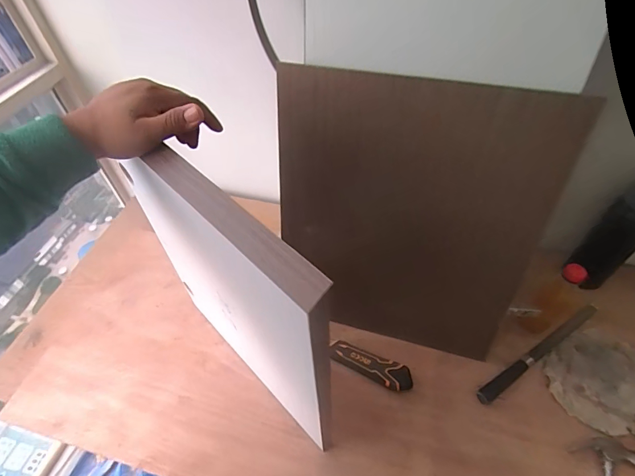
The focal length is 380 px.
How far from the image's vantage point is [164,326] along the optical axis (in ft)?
2.519

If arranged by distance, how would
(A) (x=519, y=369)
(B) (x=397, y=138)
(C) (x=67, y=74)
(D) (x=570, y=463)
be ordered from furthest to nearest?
(C) (x=67, y=74), (A) (x=519, y=369), (D) (x=570, y=463), (B) (x=397, y=138)

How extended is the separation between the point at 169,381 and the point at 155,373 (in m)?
0.033

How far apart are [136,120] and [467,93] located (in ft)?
1.220

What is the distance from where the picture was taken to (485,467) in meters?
0.592

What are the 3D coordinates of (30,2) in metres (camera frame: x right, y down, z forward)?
(-0.545, -0.447, 0.719)

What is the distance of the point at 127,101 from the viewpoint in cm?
36.4

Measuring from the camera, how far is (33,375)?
2.342ft

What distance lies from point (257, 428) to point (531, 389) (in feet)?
1.551

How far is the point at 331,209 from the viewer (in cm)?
62.7

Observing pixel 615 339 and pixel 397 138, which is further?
pixel 615 339

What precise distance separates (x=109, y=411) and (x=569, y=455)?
766 millimetres

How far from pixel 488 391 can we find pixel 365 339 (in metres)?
0.227

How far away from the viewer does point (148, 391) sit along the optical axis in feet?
2.241

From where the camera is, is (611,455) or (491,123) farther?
(611,455)

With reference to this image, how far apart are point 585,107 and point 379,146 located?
0.246 m

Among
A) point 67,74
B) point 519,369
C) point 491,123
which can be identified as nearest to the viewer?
point 491,123

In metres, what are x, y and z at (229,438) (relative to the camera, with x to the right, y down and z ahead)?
(-0.146, 0.332, 0.629)

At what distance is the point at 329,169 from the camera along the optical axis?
597 millimetres

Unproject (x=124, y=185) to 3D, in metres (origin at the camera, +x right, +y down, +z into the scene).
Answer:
(-0.515, -0.139, 1.010)

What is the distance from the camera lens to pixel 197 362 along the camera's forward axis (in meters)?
0.711

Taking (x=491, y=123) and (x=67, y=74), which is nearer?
(x=491, y=123)

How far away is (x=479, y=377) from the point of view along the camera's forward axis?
26.51 inches
